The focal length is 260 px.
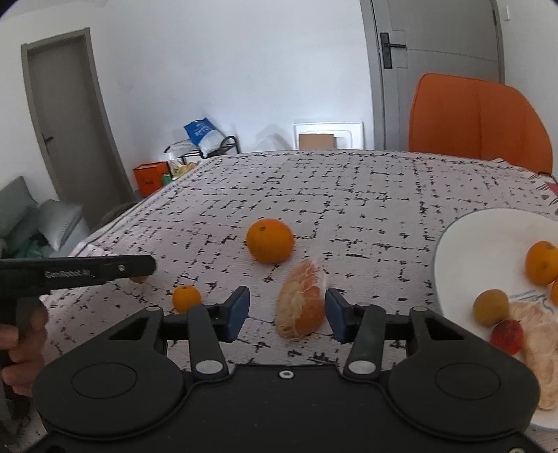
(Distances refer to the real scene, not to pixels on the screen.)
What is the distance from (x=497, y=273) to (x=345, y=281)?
134 millimetres

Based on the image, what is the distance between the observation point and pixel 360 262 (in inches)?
8.50

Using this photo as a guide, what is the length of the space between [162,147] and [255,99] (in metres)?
1.08

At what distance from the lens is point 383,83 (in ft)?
4.26

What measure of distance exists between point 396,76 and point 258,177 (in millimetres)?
1360

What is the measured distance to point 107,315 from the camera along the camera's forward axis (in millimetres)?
197

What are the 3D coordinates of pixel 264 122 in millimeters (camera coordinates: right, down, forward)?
(-159, -764, 1743)

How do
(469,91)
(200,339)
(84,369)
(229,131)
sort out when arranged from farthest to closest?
(229,131), (469,91), (200,339), (84,369)

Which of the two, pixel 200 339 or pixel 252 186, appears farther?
pixel 252 186

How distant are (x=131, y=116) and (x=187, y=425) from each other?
2.80 metres

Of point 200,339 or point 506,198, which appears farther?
point 506,198

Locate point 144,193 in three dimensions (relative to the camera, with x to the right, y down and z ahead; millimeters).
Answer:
(-1446, -375, 2353)

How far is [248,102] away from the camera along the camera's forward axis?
1.69 metres

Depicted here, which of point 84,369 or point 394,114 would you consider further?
point 394,114

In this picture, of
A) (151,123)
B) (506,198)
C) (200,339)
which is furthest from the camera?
(151,123)

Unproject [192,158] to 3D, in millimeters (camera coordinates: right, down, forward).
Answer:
(-737, -559, 1897)

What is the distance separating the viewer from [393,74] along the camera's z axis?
4.076 feet

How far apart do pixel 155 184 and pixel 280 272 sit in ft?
7.84

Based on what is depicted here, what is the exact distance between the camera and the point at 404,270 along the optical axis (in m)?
0.20

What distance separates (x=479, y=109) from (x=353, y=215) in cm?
61.8

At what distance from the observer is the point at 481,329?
0.415ft

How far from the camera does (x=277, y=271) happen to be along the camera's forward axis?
224 mm

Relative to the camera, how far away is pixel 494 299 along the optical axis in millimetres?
125
